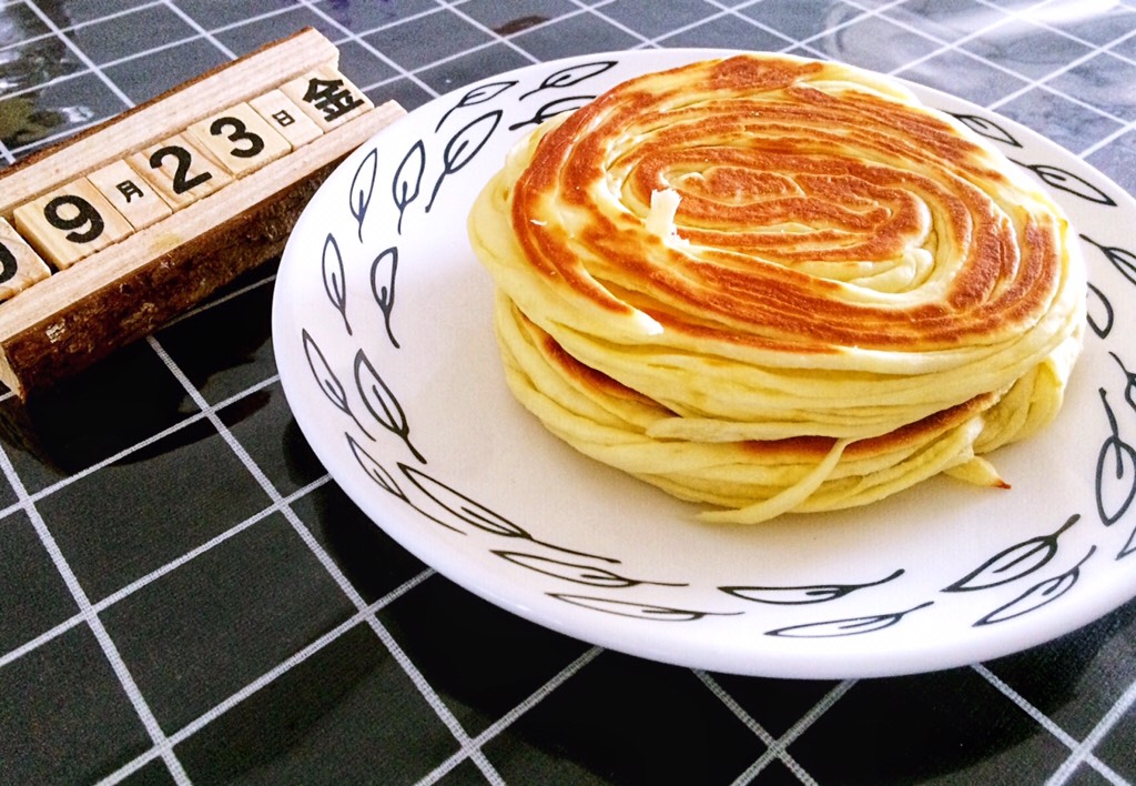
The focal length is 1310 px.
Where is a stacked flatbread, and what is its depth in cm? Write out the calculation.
Pixel: (778, 286)
Edges: (474, 241), (1078, 328)
Size in the image = sqrt((1078 - 474)**2 + (328 - 241)**2) = 610 px
Real size ~ 13.7 cm
Depth = focal length * real size / size in the image = 1310 * 13.7 / 610 = 29.4 cm
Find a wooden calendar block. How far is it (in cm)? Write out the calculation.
Pixel: (71, 223)
Edges: (16, 227), (128, 221)
Size in the image = sqrt((128 - 16)**2 + (227 - 221)**2) = 112 px
Real size ~ 3.0 cm
Depth = focal length * real size / size in the image = 1310 * 3.0 / 112 = 35.1 cm
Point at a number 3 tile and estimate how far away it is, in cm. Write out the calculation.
Pixel: (240, 139)
Edges: (189, 128), (290, 151)
Size in the image = sqrt((290 - 189)**2 + (151 - 128)**2) = 104 px
Real size ~ 3.0 cm
Depth = focal length * real size / size in the image = 1310 * 3.0 / 104 = 37.8 cm
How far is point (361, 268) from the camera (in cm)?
33.3
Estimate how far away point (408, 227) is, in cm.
35.2
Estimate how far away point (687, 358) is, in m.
0.279
